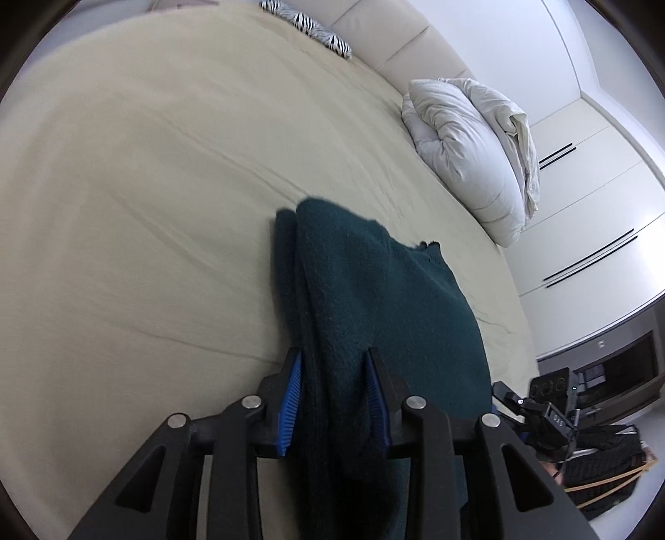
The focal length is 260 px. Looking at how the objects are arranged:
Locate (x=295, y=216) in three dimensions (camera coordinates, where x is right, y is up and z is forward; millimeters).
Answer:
(-26, 50, 176)

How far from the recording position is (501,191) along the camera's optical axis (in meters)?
0.645

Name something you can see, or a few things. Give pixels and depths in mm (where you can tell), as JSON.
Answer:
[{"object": "dark green knitted garment", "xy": [374, 299]}, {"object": "beige bed sheet", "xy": [145, 187], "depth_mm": 118}, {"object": "zebra-print cushion", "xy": [315, 29]}, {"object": "white folded duvet", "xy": [469, 145], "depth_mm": 560}]

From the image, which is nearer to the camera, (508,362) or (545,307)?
(508,362)

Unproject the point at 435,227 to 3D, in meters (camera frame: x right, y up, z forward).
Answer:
(0.190, 0.109, 0.434)

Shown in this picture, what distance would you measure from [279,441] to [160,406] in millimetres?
67

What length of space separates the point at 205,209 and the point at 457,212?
0.675m

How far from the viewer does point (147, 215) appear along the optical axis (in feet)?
0.377

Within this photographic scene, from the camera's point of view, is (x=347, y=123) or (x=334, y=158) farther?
(x=347, y=123)

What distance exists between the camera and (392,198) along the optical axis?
1.159 feet

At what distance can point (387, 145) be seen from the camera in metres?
0.471

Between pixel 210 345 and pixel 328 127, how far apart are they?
0.333m

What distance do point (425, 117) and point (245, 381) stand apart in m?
0.960

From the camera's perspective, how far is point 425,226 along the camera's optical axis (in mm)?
399

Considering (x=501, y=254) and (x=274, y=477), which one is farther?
(x=501, y=254)

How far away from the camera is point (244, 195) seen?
0.169 metres

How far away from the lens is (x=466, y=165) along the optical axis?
58.9 centimetres

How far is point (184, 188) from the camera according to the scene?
0.137 meters
